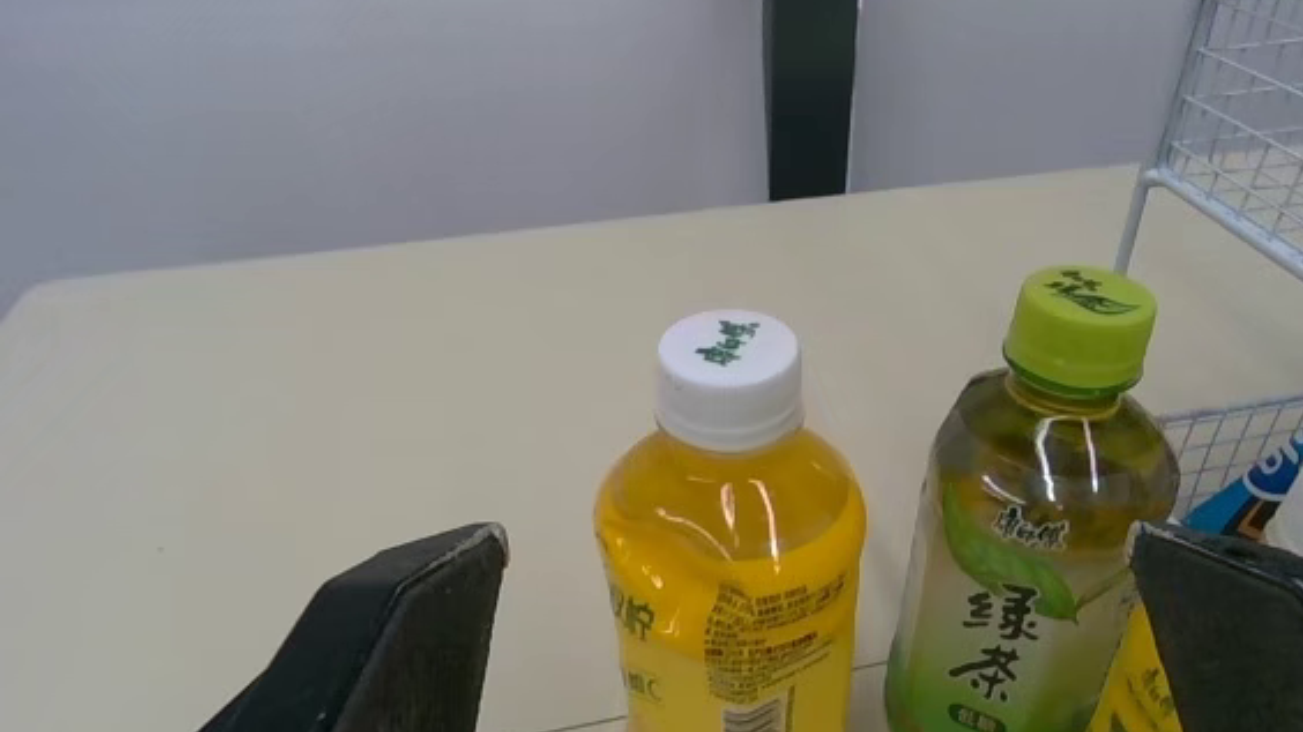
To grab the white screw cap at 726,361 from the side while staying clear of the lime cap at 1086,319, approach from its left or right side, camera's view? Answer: left
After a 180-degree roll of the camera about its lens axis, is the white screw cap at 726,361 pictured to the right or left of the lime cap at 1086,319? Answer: right
